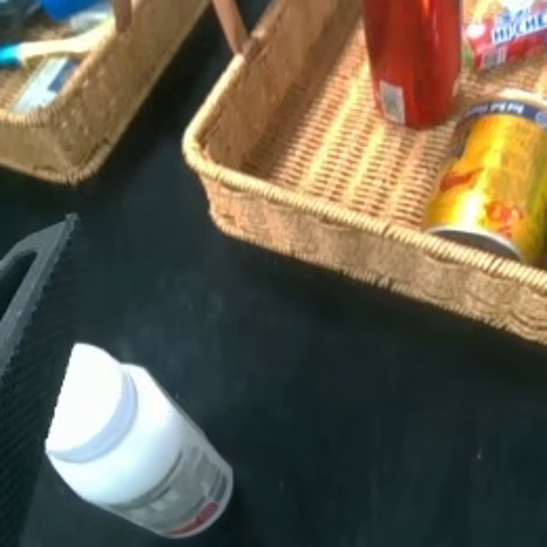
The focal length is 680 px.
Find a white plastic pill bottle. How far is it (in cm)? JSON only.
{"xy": [137, 451], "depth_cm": 25.7}
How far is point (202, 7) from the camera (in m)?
0.533
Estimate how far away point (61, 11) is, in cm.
49.2
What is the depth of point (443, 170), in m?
0.374
